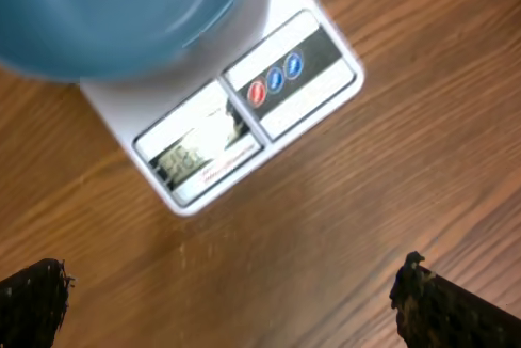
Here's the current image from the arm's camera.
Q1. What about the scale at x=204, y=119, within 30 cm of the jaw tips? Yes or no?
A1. Yes

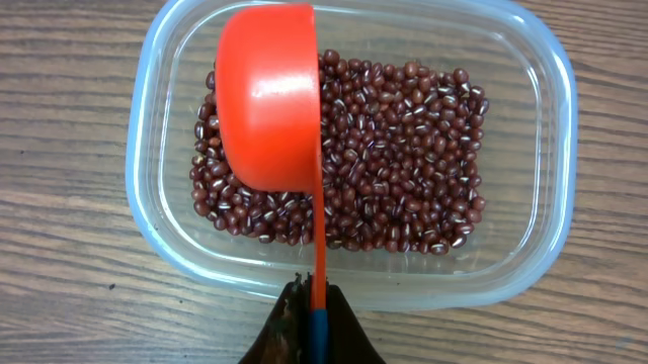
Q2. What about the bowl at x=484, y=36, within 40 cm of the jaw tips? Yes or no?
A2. Yes

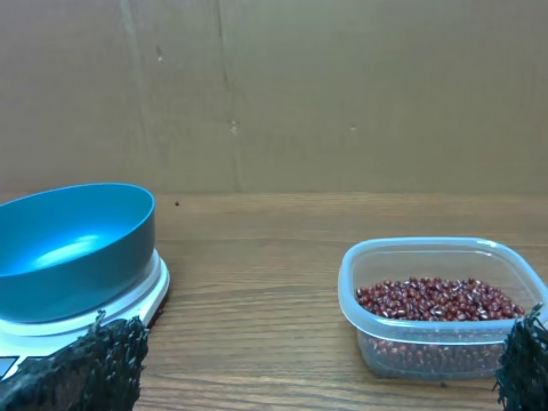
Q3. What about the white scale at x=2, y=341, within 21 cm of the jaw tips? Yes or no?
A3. No

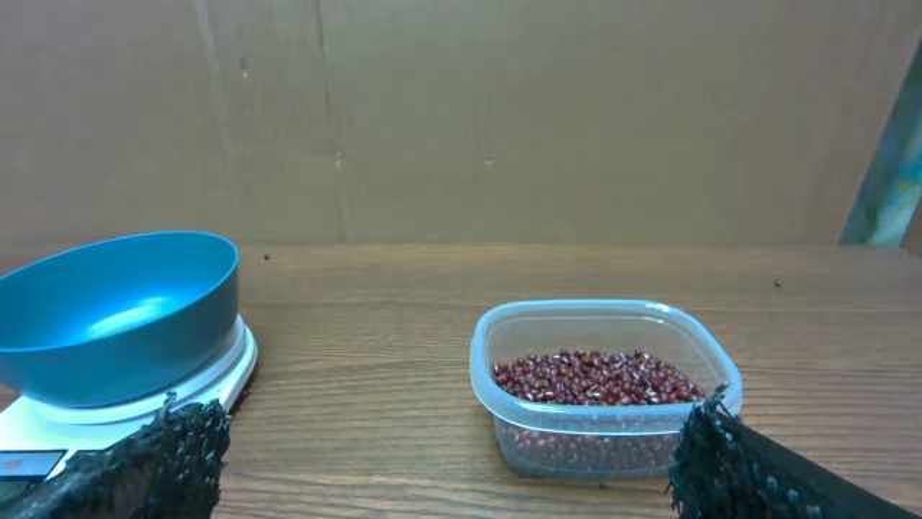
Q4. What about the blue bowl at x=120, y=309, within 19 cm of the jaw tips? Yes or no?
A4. No

